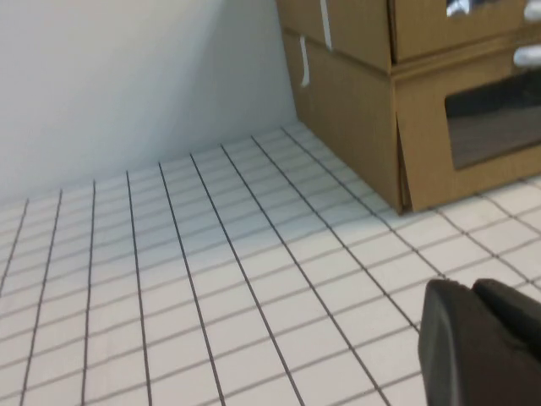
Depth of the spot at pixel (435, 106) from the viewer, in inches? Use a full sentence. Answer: The spot at pixel (435, 106) has a depth from the camera of 16.9 inches.
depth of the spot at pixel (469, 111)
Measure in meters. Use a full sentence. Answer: Looking through the camera, the spot at pixel (469, 111) is about 0.444 meters away.
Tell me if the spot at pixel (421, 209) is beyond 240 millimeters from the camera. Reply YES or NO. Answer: YES
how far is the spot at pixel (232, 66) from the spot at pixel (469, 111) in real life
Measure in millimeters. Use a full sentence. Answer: The distance separating the spot at pixel (469, 111) and the spot at pixel (232, 66) is roughly 340 millimeters.
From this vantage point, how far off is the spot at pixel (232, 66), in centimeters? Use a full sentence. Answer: Relative to the camera, the spot at pixel (232, 66) sits at a depth of 68.1 centimeters.
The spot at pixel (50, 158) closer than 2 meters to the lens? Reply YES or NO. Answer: YES
